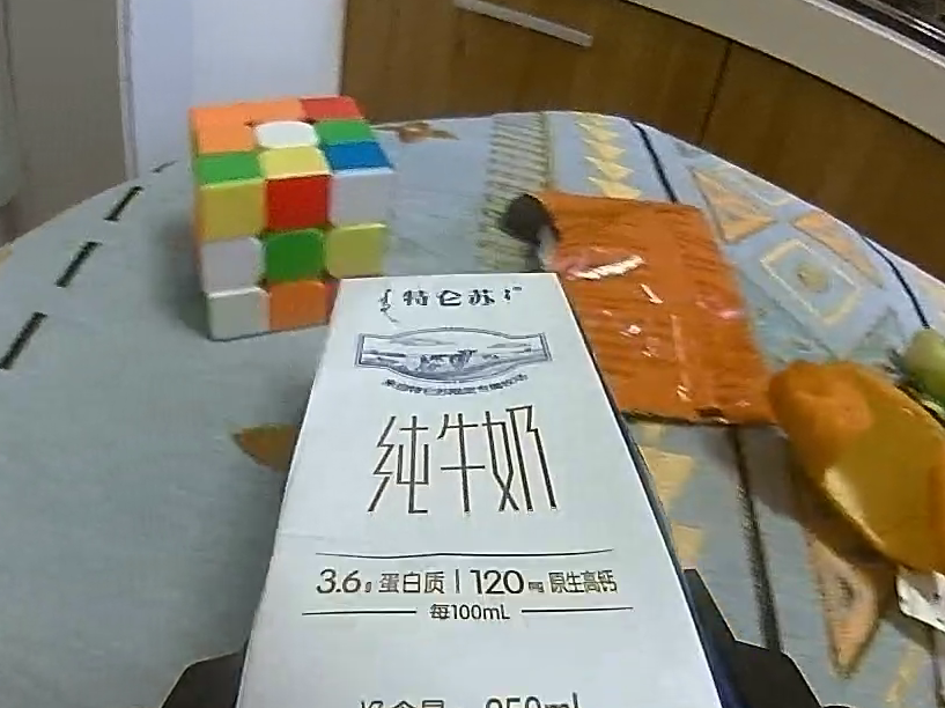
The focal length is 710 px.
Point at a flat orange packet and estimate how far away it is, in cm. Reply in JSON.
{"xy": [654, 309], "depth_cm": 22.9}
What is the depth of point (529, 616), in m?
0.087
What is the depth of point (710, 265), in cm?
25.3
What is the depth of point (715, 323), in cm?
23.9
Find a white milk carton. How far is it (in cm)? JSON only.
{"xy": [470, 528], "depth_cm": 10.0}
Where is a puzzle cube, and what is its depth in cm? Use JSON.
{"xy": [290, 205], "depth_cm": 18.2}
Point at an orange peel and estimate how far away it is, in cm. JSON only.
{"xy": [873, 459], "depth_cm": 18.2}
